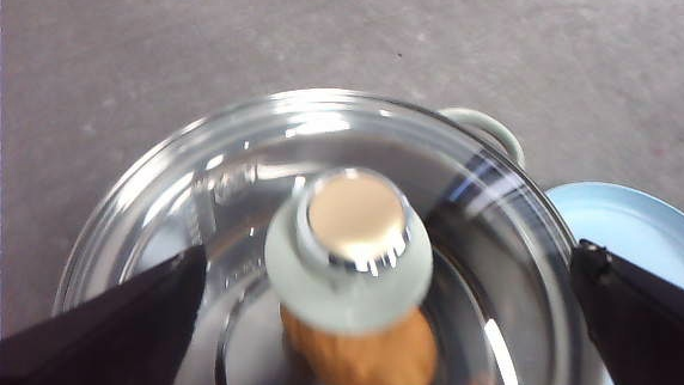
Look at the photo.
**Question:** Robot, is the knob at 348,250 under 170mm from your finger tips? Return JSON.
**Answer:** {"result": true}

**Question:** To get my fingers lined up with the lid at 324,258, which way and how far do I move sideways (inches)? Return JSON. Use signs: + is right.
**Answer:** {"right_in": -1}

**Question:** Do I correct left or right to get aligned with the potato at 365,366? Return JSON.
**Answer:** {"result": "left"}

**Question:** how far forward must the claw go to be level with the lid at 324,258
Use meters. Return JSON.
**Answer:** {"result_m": 0.07}

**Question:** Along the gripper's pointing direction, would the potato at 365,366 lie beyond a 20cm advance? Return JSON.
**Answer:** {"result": false}

